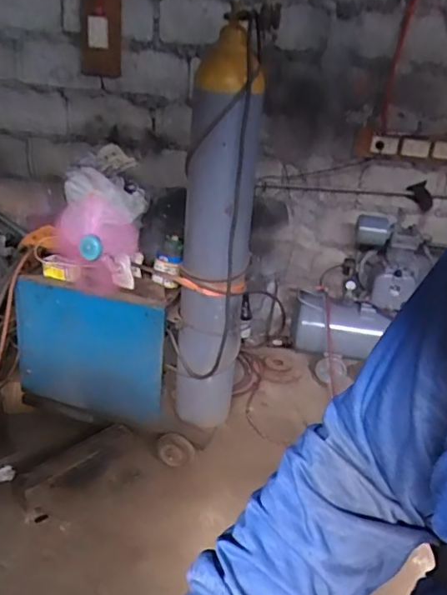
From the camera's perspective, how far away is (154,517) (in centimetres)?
183.9

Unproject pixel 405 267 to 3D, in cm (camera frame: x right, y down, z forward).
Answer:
(79.3, -13.2, 234.2)

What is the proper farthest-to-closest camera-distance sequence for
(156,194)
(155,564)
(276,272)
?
(276,272), (156,194), (155,564)

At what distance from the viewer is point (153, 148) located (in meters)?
2.346

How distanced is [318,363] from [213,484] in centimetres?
83.2

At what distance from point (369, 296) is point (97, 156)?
1346 millimetres

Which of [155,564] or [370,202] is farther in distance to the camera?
[370,202]

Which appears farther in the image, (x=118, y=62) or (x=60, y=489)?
(x=118, y=62)

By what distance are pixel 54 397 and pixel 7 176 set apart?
1239 millimetres

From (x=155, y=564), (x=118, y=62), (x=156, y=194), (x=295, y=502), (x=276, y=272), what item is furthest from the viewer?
(x=276, y=272)

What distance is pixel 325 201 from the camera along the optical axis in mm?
2509

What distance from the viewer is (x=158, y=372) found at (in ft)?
6.581

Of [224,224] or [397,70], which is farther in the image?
[397,70]

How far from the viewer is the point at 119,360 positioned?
199.8cm

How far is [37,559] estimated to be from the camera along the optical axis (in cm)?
162.2

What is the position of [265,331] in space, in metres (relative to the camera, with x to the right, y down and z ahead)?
(0.225, 0.181, 2.863)

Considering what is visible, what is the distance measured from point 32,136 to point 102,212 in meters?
0.551

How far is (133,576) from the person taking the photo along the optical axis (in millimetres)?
1598

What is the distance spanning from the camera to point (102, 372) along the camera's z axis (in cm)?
203.6

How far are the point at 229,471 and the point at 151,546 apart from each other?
486 mm

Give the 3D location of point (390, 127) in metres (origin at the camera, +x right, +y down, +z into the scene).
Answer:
(0.710, -0.721, 2.288)

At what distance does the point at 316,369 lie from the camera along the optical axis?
256.8 centimetres

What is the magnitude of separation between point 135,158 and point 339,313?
1145mm
